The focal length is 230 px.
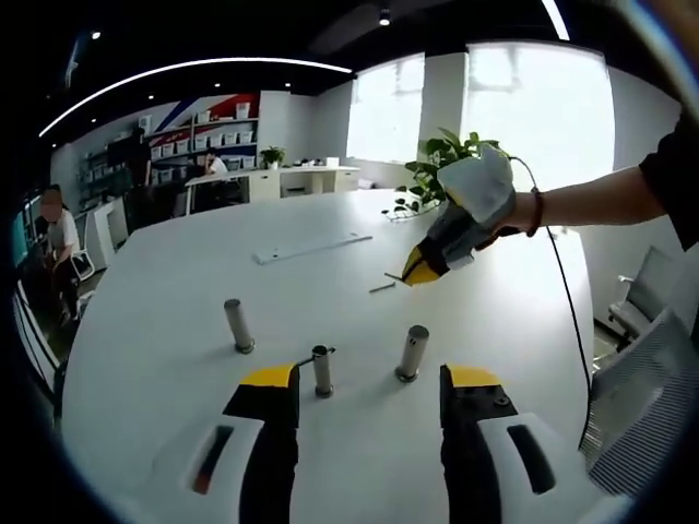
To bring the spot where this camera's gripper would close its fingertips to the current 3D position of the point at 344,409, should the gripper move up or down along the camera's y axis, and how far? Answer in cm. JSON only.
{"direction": "down", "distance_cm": 7.8}

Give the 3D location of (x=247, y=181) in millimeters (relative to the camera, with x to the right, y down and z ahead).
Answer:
(-1507, -1082, 2565)

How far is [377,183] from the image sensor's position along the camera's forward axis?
3811mm

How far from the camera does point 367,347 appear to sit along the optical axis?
0.266 m

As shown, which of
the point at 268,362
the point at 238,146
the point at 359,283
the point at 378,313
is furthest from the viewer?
the point at 238,146

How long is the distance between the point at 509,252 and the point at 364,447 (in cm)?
66.5

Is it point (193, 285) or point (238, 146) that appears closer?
point (193, 285)

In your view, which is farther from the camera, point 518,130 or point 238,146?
point 238,146

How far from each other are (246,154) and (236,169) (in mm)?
433

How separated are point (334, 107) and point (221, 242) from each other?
509.2 centimetres

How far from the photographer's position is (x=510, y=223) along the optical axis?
22.7 centimetres

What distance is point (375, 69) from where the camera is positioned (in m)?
3.131

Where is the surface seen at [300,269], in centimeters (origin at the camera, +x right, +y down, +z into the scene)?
(-11.9, 0.6, 42.3)

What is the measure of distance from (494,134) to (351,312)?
2741 mm

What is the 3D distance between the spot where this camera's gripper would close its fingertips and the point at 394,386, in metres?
0.125

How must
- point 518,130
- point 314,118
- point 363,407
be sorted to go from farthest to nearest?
point 314,118
point 518,130
point 363,407

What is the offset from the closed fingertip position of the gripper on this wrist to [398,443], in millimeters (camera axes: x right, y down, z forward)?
(26, 98, 42)

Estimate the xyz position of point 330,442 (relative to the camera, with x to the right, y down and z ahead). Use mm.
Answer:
(-30, 153, 155)

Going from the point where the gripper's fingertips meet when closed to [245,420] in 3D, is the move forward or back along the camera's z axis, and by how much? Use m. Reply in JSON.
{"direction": "back", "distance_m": 0.059}

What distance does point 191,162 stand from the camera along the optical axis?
139.07 inches

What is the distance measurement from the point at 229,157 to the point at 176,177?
51.53 inches

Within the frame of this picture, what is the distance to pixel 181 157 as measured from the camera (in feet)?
11.042

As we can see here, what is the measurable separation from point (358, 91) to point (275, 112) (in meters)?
2.113

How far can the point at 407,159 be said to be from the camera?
3213mm

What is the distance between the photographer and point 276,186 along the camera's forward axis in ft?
8.988

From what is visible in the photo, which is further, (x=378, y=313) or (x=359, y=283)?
(x=359, y=283)

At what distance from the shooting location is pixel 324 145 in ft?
15.704
